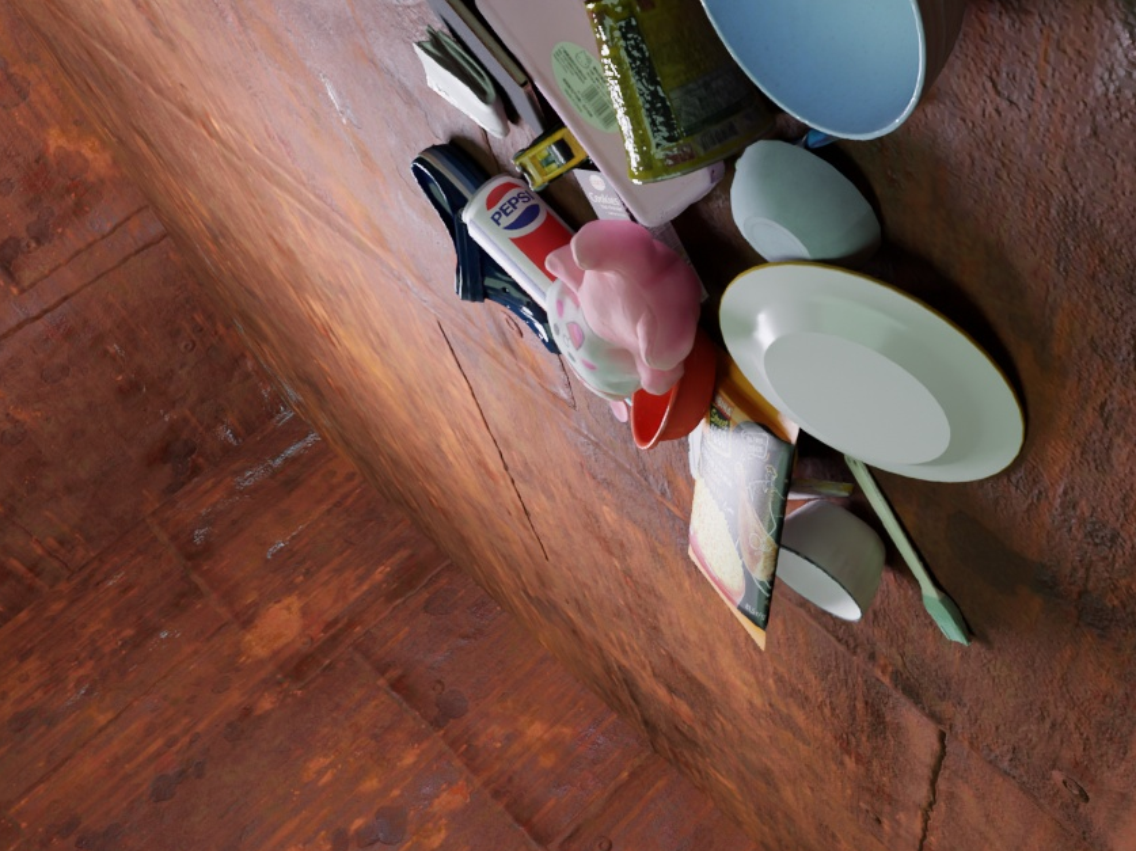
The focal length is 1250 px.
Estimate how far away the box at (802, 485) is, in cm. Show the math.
Endpoints: (692, 438), (847, 500)
Physical size ≈ 15.4 cm
Size in the image = sqrt((847 - 692)^2 + (500 - 438)^2) = 167 px
Distance from the camera = focal length * physical size / size in the image = 1250 * 15.4 / 167 = 115.3 cm
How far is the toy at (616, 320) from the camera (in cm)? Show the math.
Endpoints: (571, 238), (682, 378)
Physical size ≈ 14.3 cm
Size in the image = sqrt((682 - 571)^2 + (378 - 238)^2) = 179 px
Distance from the camera = focal length * physical size / size in the image = 1250 * 14.3 / 179 = 99.9 cm
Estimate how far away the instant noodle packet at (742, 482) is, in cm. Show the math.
Endpoints: (721, 352), (764, 646)
Physical size ≈ 25.7 cm
Size in the image = sqrt((764 - 721)^2 + (646 - 352)^2) = 297 px
Distance from the camera = focal length * physical size / size in the image = 1250 * 25.7 / 297 = 108.2 cm
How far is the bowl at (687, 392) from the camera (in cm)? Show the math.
Endpoints: (632, 438), (717, 354)
Physical size ≈ 10.4 cm
Size in the image = sqrt((717 - 632)^2 + (438 - 354)^2) = 120 px
Distance from the camera = focal length * physical size / size in the image = 1250 * 10.4 / 120 = 108.3 cm
